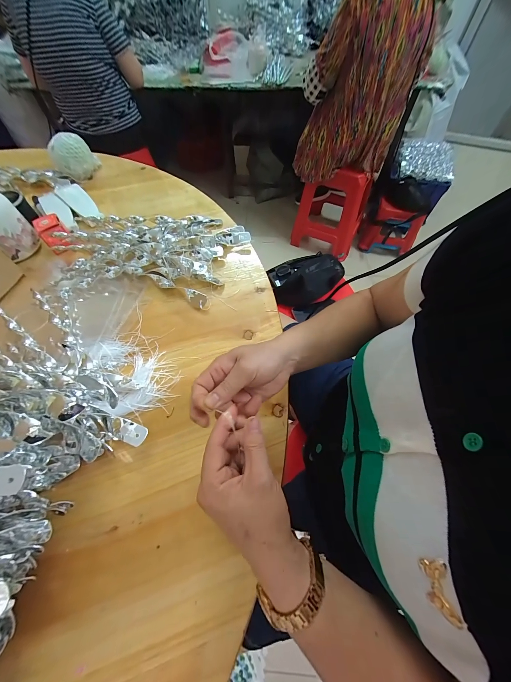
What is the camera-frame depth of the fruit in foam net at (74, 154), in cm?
59.1
